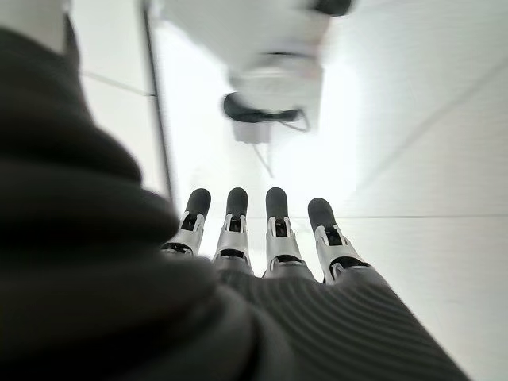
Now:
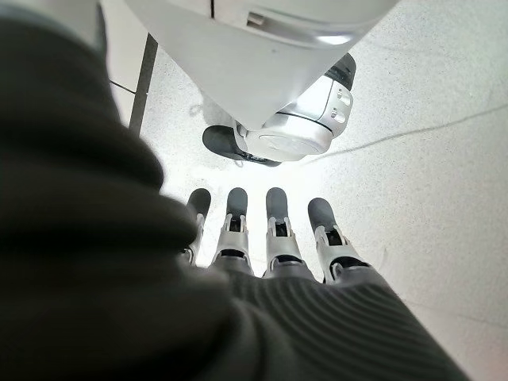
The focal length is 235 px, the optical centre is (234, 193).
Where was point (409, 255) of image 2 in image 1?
[492, 172]
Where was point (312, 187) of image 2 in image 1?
[346, 130]
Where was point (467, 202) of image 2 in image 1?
out of view
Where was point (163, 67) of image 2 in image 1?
[163, 65]
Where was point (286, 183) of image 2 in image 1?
[316, 134]
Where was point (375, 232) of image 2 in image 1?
[440, 157]
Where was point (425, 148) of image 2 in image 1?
[466, 42]
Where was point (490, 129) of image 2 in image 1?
out of view
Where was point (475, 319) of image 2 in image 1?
out of view
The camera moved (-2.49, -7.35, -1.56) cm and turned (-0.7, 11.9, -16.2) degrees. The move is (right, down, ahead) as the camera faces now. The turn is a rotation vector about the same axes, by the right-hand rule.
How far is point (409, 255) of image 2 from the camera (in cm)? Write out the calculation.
Same point in image 1: (492, 172)
Lens distortion: too large to triangulate
Depth ≈ 60.3 cm
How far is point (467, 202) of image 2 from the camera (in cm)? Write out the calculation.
Same point in image 1: out of view, so can't triangulate
Depth ≈ 56.2 cm
